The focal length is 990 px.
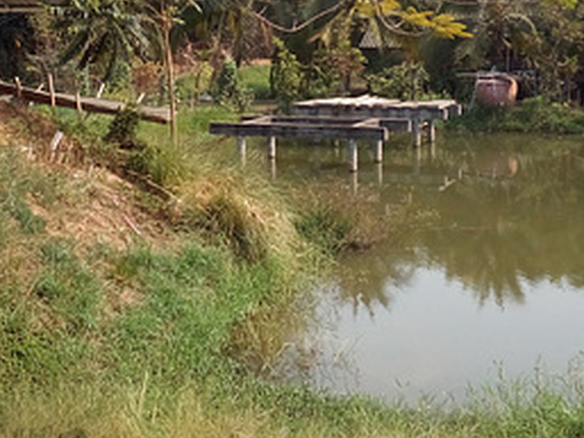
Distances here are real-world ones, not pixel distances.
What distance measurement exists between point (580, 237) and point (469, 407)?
21.1ft

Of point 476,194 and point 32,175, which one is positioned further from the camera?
point 476,194

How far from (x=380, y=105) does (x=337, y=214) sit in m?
8.10

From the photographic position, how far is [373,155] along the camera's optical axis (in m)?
19.3

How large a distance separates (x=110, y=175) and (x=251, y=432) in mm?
5147

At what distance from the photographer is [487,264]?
1083 centimetres

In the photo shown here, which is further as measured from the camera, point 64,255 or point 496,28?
point 496,28

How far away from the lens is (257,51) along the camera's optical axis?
32344 millimetres

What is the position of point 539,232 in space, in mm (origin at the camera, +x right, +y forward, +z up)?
(3106, 12508, -156)

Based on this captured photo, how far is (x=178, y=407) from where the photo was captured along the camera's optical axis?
214 inches

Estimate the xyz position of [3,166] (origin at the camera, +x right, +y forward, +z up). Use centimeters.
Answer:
(-244, 838, 45)

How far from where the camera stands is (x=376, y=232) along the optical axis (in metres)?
11.5

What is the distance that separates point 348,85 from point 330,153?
6783mm

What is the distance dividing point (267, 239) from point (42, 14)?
26.6 ft

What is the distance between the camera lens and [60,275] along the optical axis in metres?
7.53

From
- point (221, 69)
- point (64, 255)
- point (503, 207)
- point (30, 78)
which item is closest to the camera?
point (64, 255)

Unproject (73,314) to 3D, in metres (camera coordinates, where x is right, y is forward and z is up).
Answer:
(-1.55, 7.18, -0.67)

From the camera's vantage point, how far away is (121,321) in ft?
24.5

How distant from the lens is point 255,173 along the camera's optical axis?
1172cm

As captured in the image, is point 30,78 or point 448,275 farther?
point 30,78

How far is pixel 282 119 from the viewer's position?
684 inches

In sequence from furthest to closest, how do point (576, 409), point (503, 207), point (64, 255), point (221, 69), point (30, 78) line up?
point (221, 69) → point (30, 78) → point (503, 207) → point (64, 255) → point (576, 409)

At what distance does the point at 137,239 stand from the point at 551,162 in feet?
39.8
